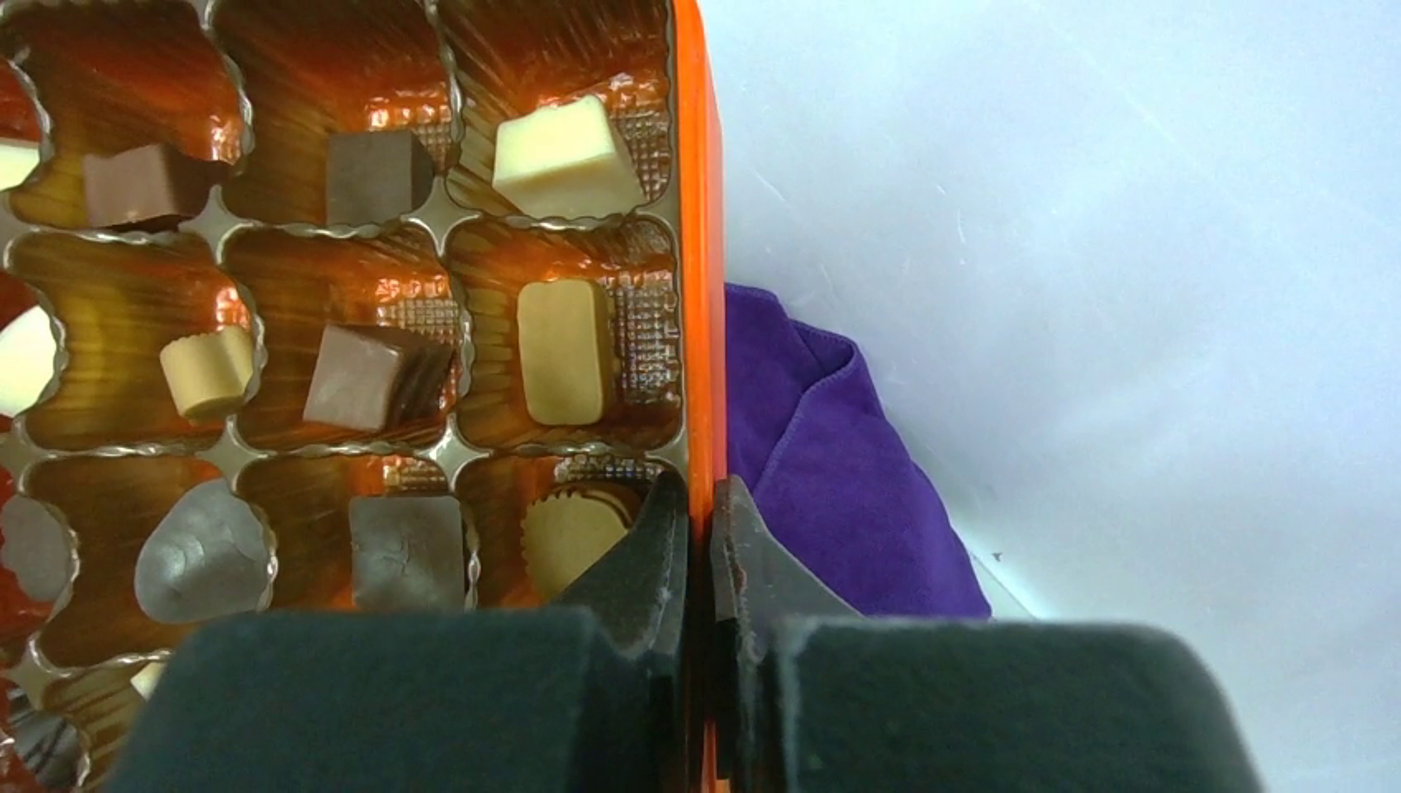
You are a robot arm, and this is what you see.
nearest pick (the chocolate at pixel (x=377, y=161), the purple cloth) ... the chocolate
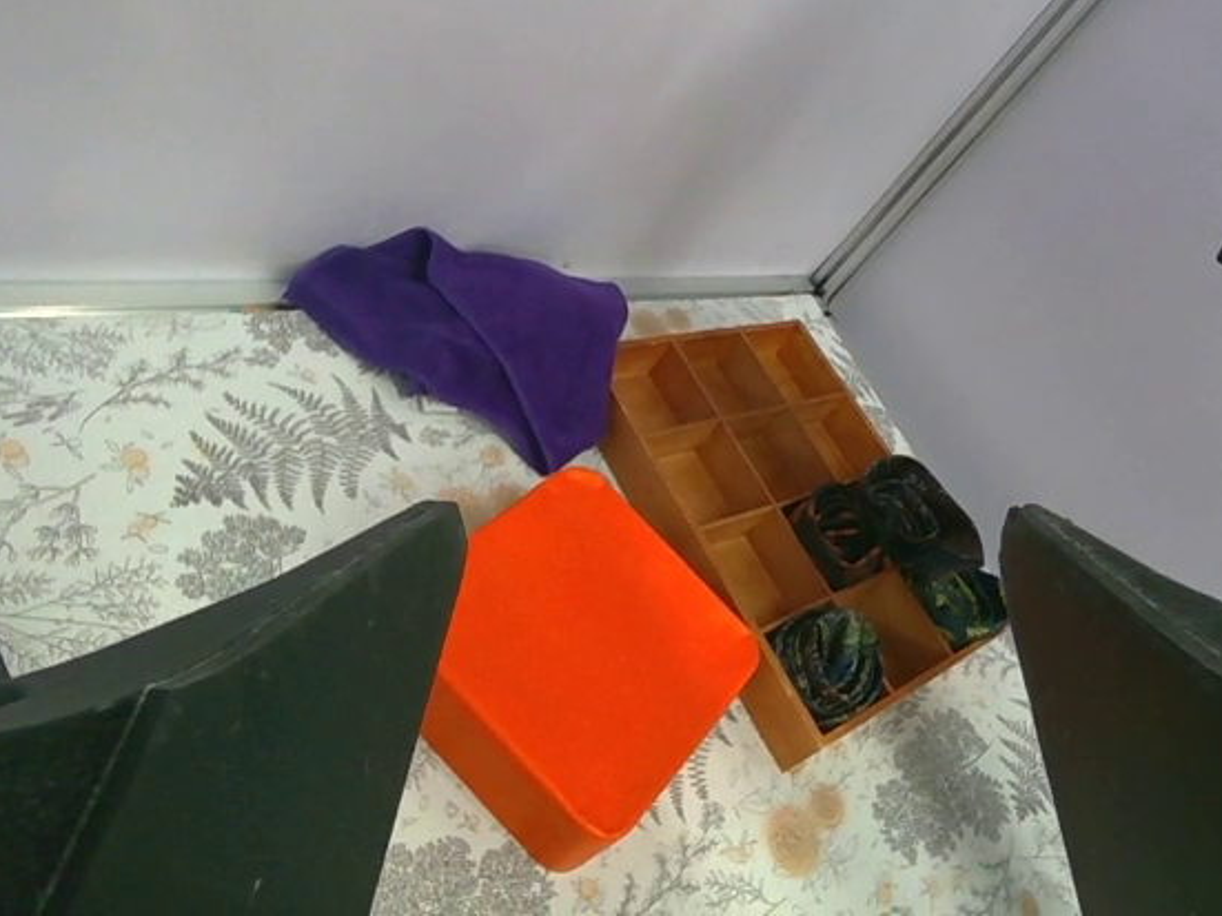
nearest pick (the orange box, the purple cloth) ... the orange box
